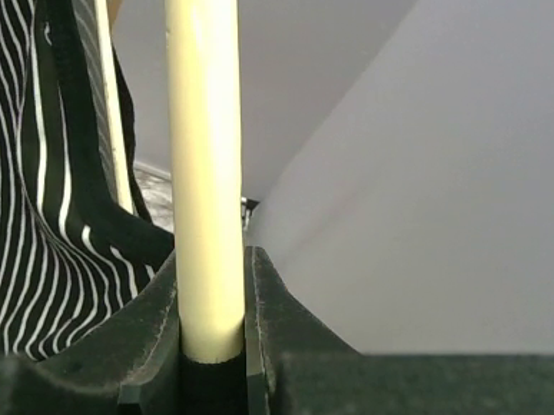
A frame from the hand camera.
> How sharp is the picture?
Somewhat soft and grainy
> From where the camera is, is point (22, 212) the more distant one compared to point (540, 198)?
no
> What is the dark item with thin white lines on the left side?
Striped fabric, possibly clothing
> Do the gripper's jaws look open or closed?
They look closed or nearly closed, with the two dark jaws meeting near the bottom of the view.
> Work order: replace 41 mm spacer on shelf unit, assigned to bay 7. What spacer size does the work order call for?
The work order calls for a 41 mm spacer.
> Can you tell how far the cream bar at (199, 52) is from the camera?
9.0 centimetres
